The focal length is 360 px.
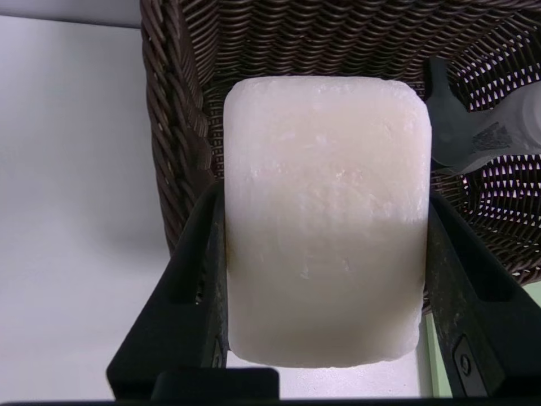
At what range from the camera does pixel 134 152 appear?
258 mm

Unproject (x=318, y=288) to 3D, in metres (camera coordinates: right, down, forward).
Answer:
(0.015, 0.026, 0.110)

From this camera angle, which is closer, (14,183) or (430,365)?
(14,183)

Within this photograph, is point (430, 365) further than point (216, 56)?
Yes

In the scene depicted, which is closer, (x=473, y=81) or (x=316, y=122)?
(x=316, y=122)

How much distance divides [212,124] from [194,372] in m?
0.216

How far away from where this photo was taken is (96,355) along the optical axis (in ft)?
0.782

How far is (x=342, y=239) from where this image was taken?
0.108m

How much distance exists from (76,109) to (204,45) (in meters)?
0.100

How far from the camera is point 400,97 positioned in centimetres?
10.7

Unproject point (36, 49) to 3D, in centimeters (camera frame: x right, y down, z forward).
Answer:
(-15.2, -10.0, 24.7)

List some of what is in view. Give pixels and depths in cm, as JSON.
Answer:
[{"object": "dark basket", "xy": [171, 112], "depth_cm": 16.3}]

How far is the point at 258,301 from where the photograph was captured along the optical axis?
0.113 meters

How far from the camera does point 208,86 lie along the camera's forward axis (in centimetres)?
26.4

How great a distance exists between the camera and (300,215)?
108 mm

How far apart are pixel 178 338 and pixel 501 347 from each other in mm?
67

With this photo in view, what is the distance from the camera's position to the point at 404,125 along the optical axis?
0.106 m

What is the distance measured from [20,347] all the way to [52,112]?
0.485 ft
